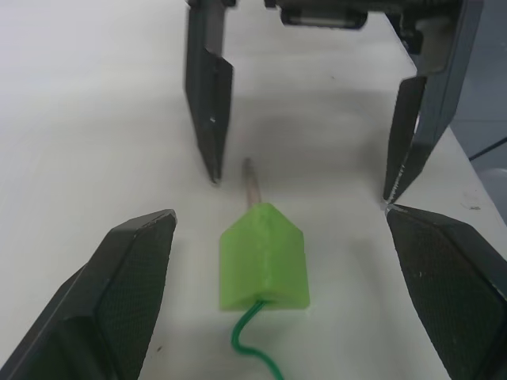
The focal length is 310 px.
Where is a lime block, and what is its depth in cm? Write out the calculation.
Pixel: (263, 258)
Edge pixels: (262, 203), (264, 300)
Span in the image = √((264 − 262)² + (300 − 203)²) = 97 px
Real span ≈ 2.9 cm
Distance from the camera = focal length × real span ÷ span in the image = 310 × 2.9 ÷ 97 = 9.3 cm
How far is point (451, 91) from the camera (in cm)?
10.3
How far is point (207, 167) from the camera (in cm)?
12.8
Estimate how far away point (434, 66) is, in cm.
10.7
